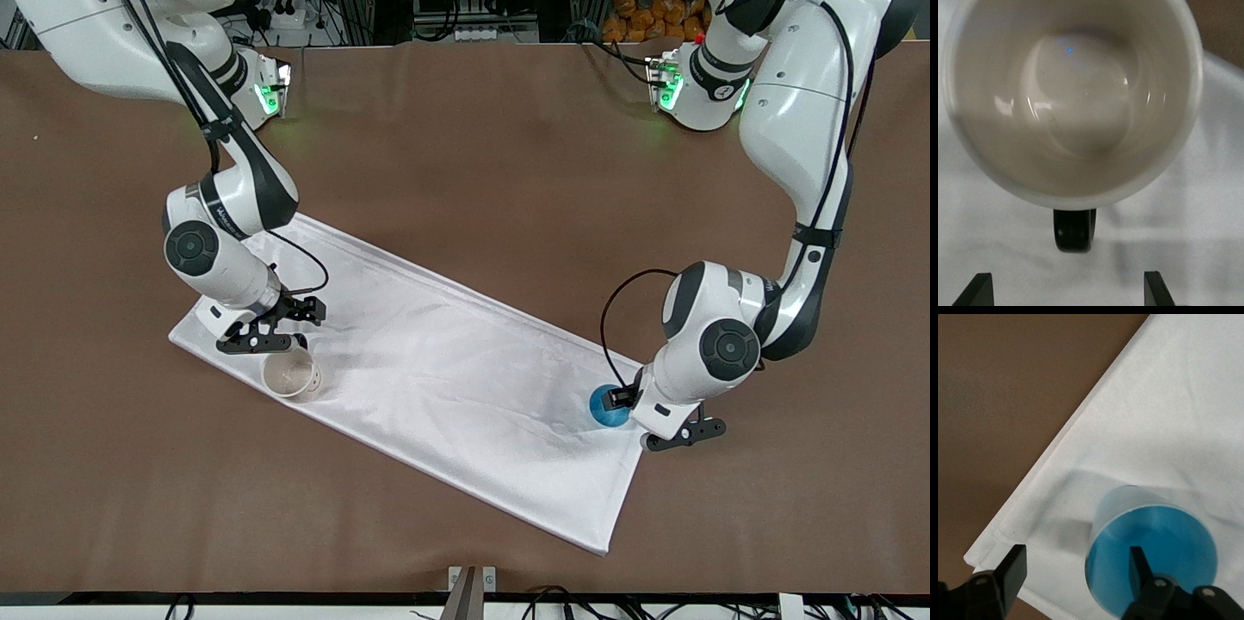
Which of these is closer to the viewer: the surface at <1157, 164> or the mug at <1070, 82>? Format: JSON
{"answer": "surface at <1157, 164>"}
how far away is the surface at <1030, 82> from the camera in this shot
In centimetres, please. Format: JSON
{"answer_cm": 19.3}
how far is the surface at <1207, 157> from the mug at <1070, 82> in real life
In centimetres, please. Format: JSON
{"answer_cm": 9.5}
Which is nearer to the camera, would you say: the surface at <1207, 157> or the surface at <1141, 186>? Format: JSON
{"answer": "surface at <1141, 186>"}
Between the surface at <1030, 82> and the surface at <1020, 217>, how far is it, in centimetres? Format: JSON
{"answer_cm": 8.7}
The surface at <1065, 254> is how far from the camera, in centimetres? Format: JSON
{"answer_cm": 20.8}
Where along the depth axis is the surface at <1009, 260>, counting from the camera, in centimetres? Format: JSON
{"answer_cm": 21.1}
